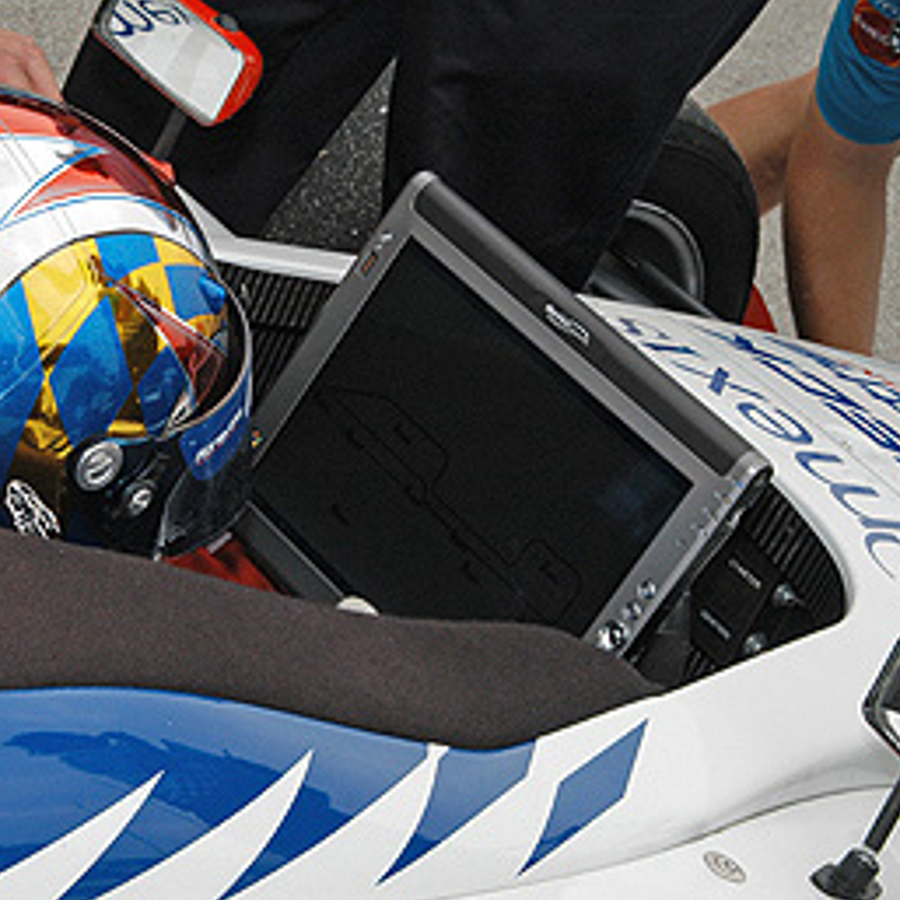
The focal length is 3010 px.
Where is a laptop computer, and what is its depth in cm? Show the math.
Location: (485, 442)
Edges: (288, 365), (716, 541)
Size in pixels = sqrt((716 - 288)**2 + (541 - 365)**2) = 463 px
Real size ~ 24.9 cm
Depth = focal length * real size / size in pixels = 3010 * 24.9 / 463 = 161.9 cm
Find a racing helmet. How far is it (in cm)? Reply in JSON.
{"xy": [15, 309], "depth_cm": 140.6}
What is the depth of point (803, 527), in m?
1.62
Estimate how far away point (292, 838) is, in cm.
129.6
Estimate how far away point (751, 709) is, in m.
1.43
